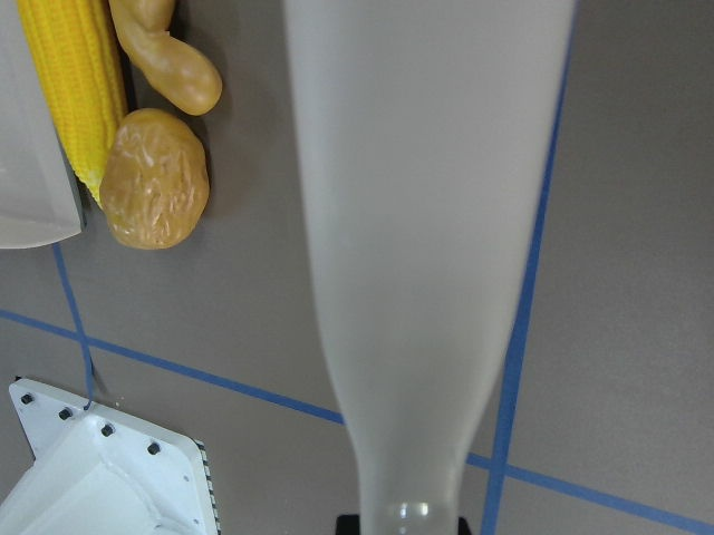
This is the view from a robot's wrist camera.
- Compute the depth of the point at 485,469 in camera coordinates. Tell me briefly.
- Looks like 0.352 m.
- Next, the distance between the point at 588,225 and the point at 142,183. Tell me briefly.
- Looks like 0.251 m.
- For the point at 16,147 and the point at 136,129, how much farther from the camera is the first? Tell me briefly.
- 0.110 m farther.
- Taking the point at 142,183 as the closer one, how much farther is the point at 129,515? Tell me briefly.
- 0.224 m farther.
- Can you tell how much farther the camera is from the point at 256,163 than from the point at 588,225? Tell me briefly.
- 0.067 m behind.
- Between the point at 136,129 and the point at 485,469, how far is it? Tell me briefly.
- Around 0.314 m, point to point.
